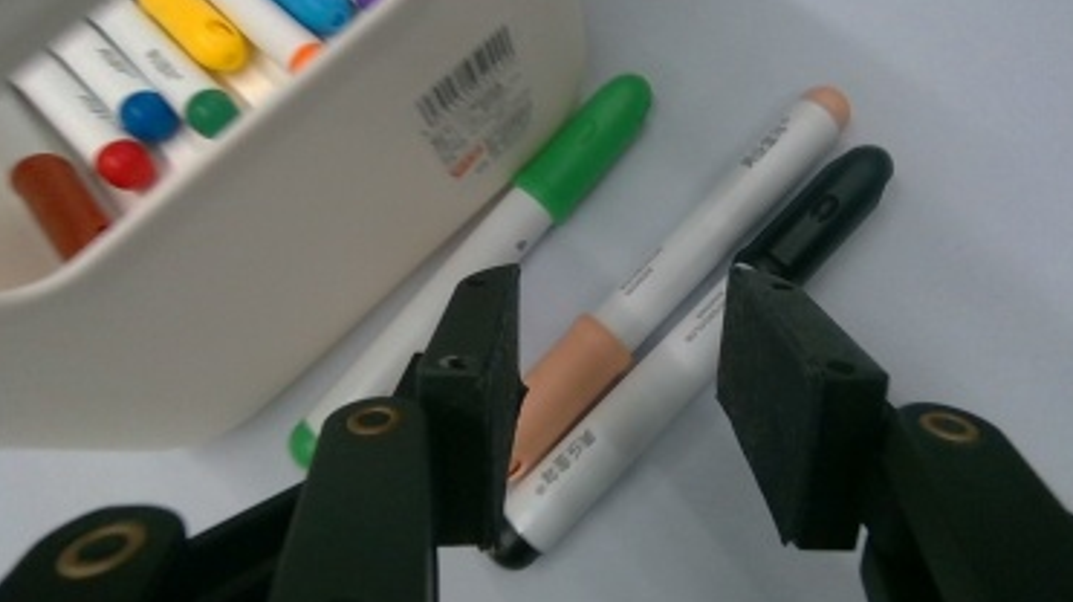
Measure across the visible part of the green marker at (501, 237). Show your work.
Physical span ≈ 13.4 cm
Endpoints: (293, 455), (647, 85)
Span in the image = sqrt((647 - 293)^2 + (455 - 85)^2) = 512 px
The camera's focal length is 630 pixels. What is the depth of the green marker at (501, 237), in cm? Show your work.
Depth = focal length * physical span / span in the image = 630 * 13.4 / 512 = 16.5 cm
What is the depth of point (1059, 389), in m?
0.14
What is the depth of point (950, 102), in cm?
17.3
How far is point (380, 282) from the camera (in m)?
0.16
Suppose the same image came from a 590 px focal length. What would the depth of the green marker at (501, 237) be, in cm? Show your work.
Depth = focal length * physical span / span in the image = 590 * 13.4 / 512 = 15.4 cm
